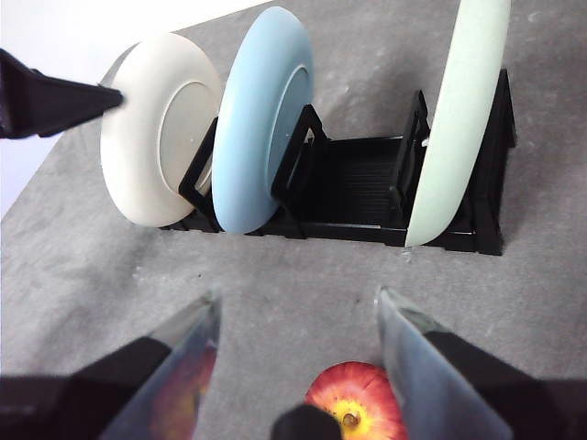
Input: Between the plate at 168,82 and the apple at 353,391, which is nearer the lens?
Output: The apple is in front.
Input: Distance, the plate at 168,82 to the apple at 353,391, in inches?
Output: 12.4 in
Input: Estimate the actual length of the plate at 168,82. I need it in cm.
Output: 18.8 cm or so.
